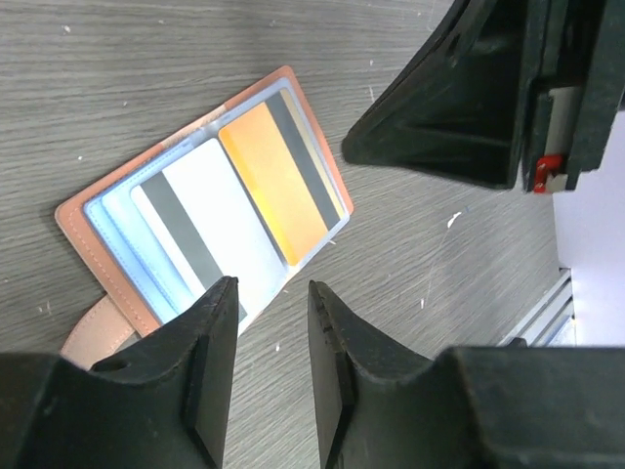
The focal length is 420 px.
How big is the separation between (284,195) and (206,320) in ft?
0.454

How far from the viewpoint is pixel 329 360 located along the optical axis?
0.291ft

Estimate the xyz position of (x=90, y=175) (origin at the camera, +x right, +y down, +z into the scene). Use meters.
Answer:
(-0.094, -0.025, 0.170)

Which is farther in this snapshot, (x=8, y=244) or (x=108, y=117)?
(x=108, y=117)

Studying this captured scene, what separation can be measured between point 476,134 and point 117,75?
155 mm

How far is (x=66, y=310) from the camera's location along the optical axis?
6.43 inches

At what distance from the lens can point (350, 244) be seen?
11.49 inches

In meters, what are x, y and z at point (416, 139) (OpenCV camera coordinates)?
(0.046, -0.043, 0.194)

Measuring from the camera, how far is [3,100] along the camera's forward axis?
5.83 inches

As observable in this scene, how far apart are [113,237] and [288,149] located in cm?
10.7

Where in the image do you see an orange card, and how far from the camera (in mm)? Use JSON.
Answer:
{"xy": [272, 176], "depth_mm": 226}

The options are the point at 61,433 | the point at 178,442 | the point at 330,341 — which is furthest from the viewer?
the point at 330,341

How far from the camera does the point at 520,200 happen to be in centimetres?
51.2

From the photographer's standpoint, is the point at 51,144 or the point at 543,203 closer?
the point at 51,144

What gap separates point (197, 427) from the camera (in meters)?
0.076

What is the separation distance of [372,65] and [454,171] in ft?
0.491

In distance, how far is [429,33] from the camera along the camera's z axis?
0.367 meters

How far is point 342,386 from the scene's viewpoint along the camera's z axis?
72 millimetres
